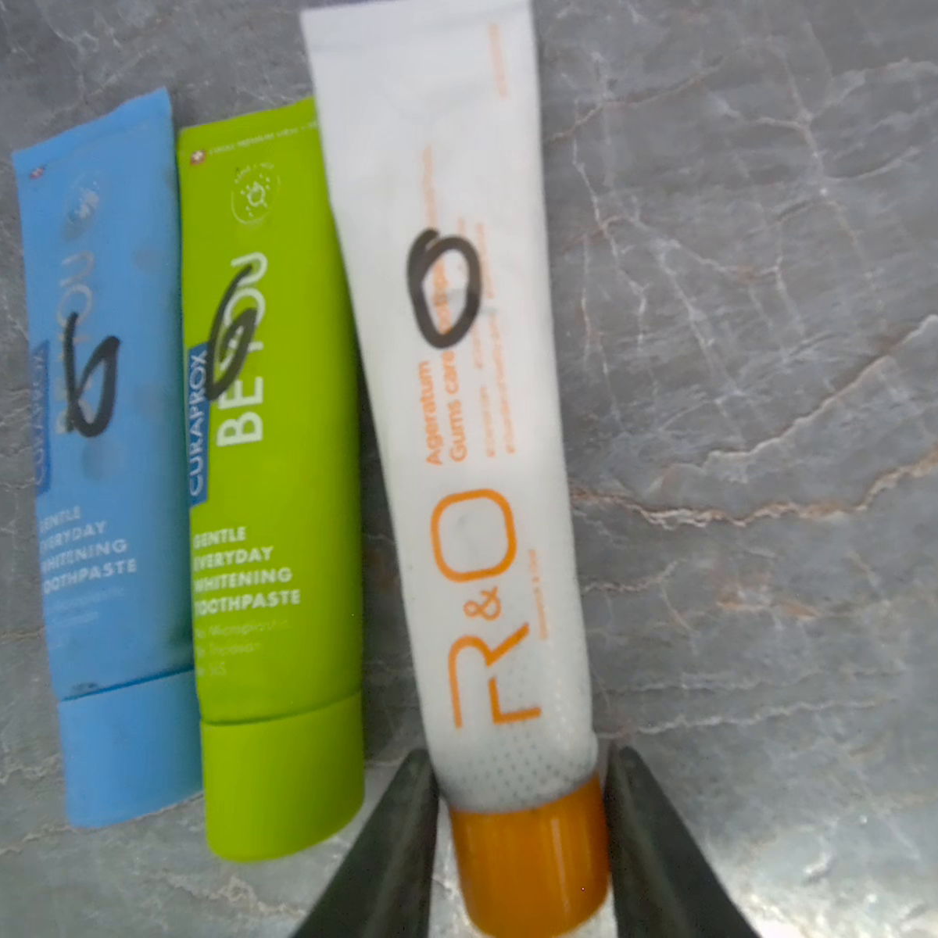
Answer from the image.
Prompt: Is the gripper pointing at the blue tube at column 106, row 486 tightly enough, meaning within 3.9 centimeters? Format: JSON
Response: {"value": false}

Prompt: Relative to my gripper, is the lime-green tube at column 270, row 486 on the left or the right? Format: JSON
Response: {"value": "left"}

Prompt: Measure the sideways offset of the white tube at column 473, row 406 from the jaws. In centimetres, please. Format: JSON Positive means right.
Response: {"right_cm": -0.8}

Prompt: Is the gripper going to be short of the white tube at column 473, row 406 even after moving 4 centimeters in the direction it points? Format: JSON
Response: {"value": false}

Prompt: Please tell me the depth of the blue tube at column 106, row 486 as seen from the camera. In centimetres, please. Format: JSON
Response: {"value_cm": 10.6}

Prompt: Need the vertical delta between the gripper's pointing axis and the white tube at column 473, row 406 in gripper coordinates. In centimetres, please. Format: JSON Count up as positive.
Response: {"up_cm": 5.8}

